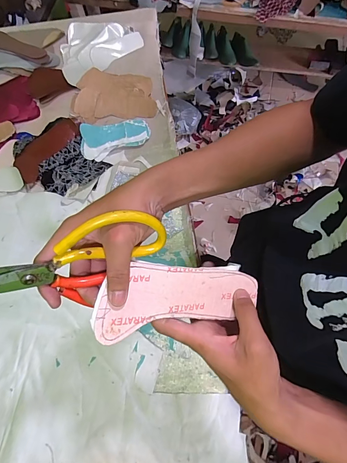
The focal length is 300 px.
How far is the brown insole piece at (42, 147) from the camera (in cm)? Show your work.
Edges: (73, 120), (21, 177)
True size ≈ 19.7 cm
Size in pixels = √((73 − 21)² + (177 − 120)²) = 77 px
Depth = focal length × true size ÷ size in pixels = 300 × 19.7 ÷ 77 = 76.8 cm
